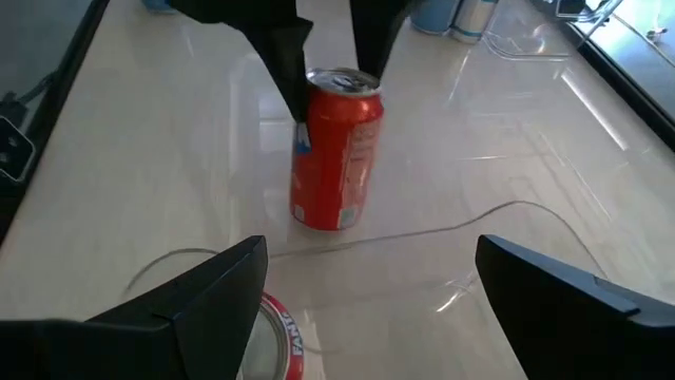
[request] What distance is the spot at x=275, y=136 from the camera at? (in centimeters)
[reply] 37 centimeters
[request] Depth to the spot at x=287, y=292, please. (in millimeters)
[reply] 275 millimeters
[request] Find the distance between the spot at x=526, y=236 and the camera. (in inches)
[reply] 13 inches
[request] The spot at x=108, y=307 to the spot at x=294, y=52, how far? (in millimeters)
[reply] 228 millimeters
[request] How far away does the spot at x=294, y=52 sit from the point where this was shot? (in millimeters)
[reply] 190 millimeters
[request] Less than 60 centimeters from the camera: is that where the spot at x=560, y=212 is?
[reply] yes
